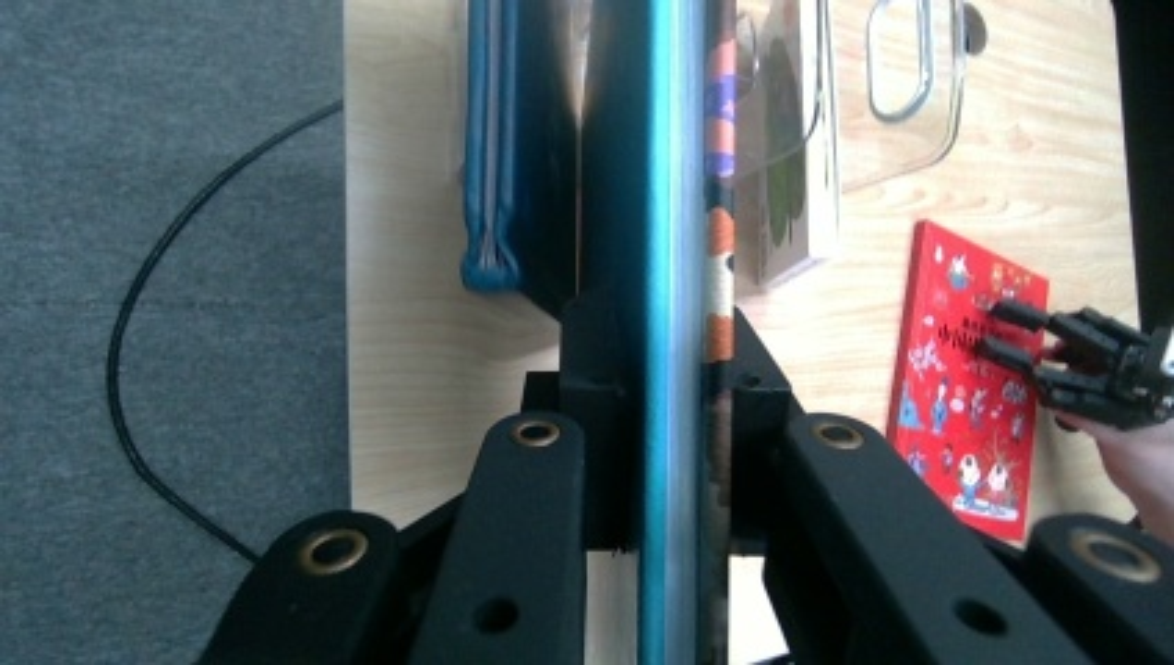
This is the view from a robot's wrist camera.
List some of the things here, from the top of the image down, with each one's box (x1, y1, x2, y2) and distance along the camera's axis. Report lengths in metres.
clear plastic container: [737, 0, 966, 191], 0.366 m
white box: [756, 11, 839, 288], 0.327 m
red notebook: [889, 222, 1049, 540], 0.509 m

